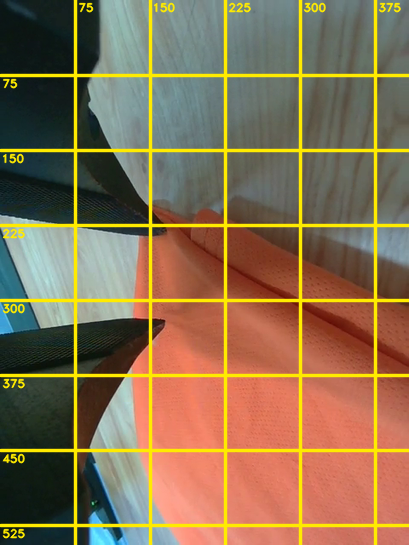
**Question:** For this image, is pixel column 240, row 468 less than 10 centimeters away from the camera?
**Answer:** No.

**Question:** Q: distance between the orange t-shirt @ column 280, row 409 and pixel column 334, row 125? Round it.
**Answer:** 11 centimeters.

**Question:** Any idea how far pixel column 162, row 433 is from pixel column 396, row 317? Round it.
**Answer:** 19 centimeters.

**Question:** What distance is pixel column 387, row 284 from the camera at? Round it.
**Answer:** 9 centimeters.

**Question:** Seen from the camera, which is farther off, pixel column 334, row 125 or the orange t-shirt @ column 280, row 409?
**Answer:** The orange t-shirt @ column 280, row 409.

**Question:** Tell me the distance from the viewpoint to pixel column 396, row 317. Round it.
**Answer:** 9 centimeters.

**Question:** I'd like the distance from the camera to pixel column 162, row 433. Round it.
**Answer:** 23 centimeters.

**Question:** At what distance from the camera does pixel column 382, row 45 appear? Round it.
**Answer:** 7 centimeters.

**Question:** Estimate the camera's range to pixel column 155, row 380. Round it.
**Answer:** 21 centimeters.

